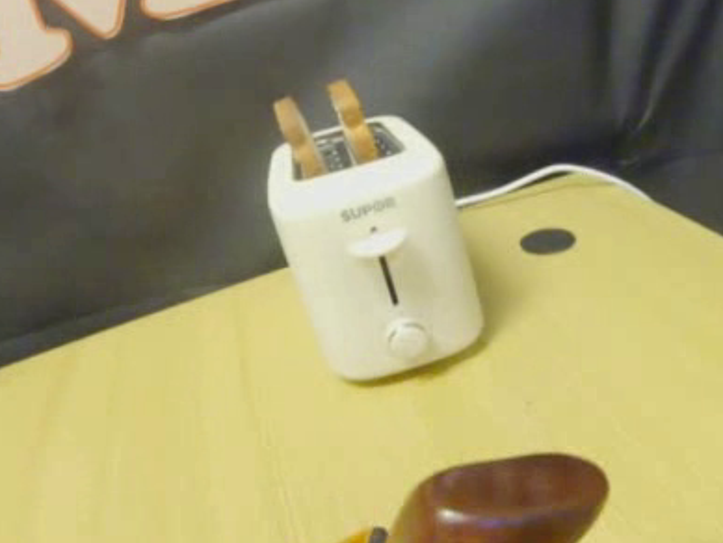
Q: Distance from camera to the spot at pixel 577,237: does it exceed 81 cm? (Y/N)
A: N
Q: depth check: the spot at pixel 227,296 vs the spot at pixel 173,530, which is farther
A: spot at pixel 227,296
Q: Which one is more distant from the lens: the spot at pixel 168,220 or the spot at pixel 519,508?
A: spot at pixel 168,220
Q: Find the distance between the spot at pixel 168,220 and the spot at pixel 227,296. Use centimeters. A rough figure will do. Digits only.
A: 18
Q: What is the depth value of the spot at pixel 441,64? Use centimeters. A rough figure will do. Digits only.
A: 70
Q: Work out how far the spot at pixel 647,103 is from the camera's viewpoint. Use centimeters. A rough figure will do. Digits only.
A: 74
